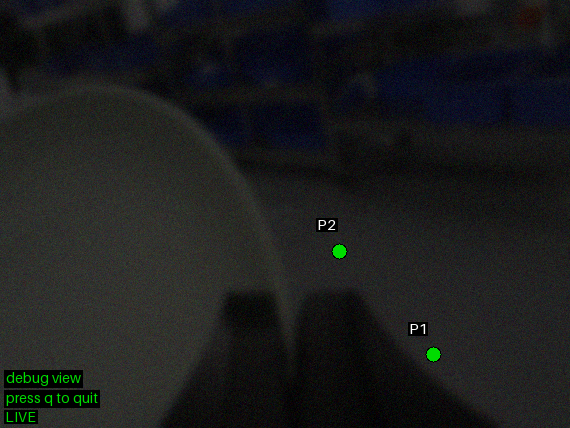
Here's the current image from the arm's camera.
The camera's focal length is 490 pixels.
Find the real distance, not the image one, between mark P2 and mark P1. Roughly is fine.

~0.7 m.

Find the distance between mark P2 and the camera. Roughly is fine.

~2.1 m.

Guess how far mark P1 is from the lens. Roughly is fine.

~1.5 m.

